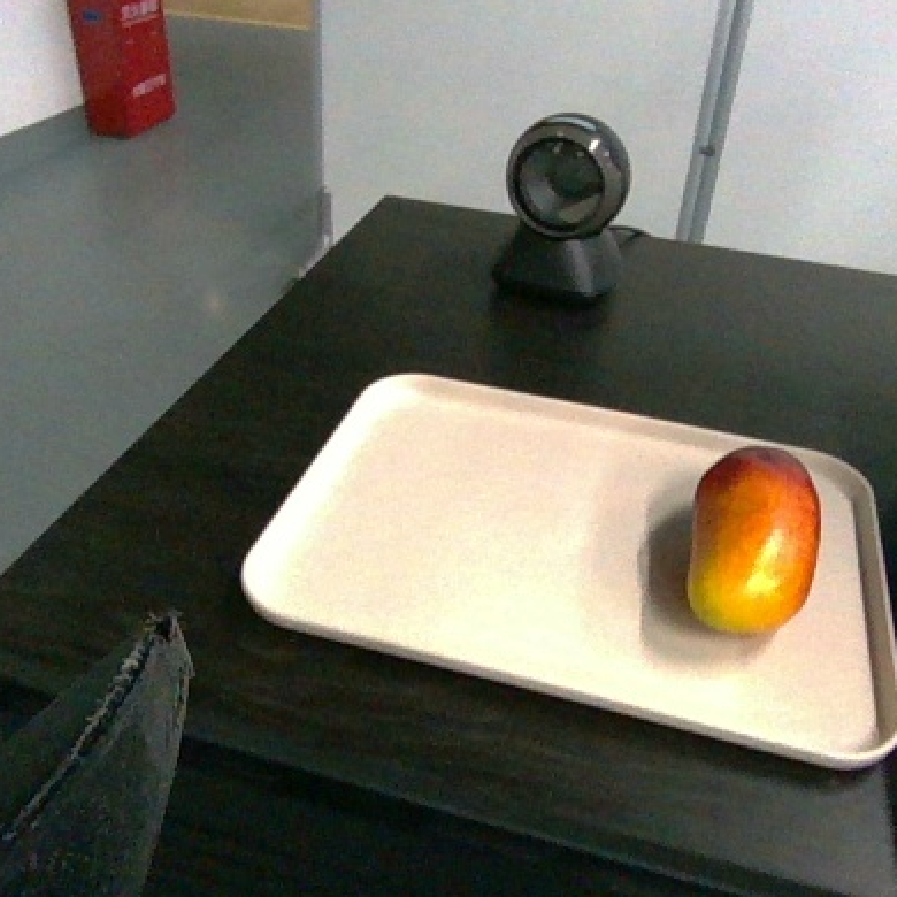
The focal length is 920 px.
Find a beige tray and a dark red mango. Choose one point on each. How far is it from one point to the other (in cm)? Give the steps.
Beige tray: pixel (477, 527), depth ≈ 49.0 cm
Dark red mango: pixel (753, 537), depth ≈ 41.7 cm
Offset across the image ≈ 12.5 cm
Depth offset = 49.0 - 41.7 = 7.3 cm
Total distance = √(offset across the image² + depth offset²) = √(12.5² + 7.3²) = 14.5 cm
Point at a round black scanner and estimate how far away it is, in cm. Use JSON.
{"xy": [562, 205], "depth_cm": 68.7}
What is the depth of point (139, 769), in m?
0.087
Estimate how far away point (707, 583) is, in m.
0.414
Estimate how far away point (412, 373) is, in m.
0.617
